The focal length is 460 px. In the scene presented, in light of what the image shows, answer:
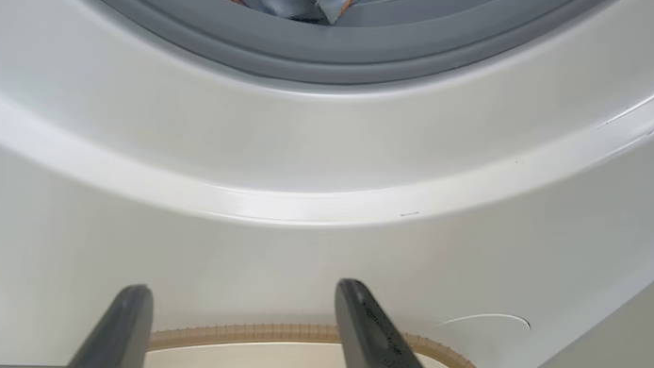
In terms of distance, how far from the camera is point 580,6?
0.711 ft

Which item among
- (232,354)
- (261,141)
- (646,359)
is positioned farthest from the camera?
(646,359)

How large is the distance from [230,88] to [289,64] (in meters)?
0.03

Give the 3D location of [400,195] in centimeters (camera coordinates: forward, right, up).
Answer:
(27.2, 4.0, -0.7)

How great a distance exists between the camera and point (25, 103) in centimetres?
19.4

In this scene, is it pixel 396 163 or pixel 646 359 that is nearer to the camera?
pixel 396 163

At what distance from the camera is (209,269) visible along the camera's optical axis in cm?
27.7

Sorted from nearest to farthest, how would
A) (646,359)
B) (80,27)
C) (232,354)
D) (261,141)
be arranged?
(80,27) < (261,141) < (232,354) < (646,359)

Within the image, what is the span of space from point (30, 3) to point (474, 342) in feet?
1.34

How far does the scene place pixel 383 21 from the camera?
0.21 m

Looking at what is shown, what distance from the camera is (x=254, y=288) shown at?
0.987 feet

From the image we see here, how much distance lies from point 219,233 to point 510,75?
0.17 m

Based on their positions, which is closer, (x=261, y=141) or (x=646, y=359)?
(x=261, y=141)

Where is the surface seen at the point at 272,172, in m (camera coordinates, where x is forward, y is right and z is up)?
(0.252, -0.030, 0.006)

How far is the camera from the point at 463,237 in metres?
0.29

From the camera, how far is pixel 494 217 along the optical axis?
284 millimetres

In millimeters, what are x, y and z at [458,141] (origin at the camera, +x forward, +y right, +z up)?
(261, 68, 22)

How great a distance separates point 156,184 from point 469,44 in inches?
6.37

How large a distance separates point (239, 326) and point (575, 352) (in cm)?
40.5

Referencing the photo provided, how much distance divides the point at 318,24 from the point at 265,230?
0.370 ft

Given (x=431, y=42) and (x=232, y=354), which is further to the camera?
(x=232, y=354)

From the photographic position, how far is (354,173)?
263mm

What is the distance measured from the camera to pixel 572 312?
15.87 inches
